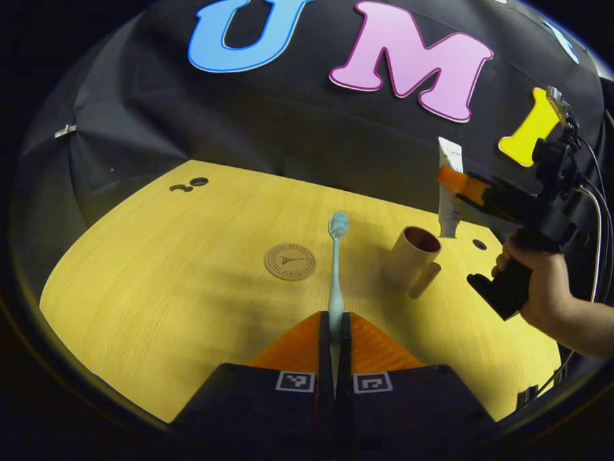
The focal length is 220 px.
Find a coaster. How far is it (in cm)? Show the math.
Pixel: (290, 261)
Opposite edges: (264, 259), (316, 264)
Span in the image = √((316 − 264)² + (264 − 259)²) = 52 px
Actual span ≈ 9.1 cm
Distance from the camera = focal length × actual span ÷ span in the image = 220 × 9.1 ÷ 52 = 38.5 cm
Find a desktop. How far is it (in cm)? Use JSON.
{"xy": [174, 269], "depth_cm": 27.2}
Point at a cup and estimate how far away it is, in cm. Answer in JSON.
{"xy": [410, 259], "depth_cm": 33.5}
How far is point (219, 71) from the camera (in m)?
0.349
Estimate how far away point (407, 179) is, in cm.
60.3
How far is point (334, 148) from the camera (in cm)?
54.1
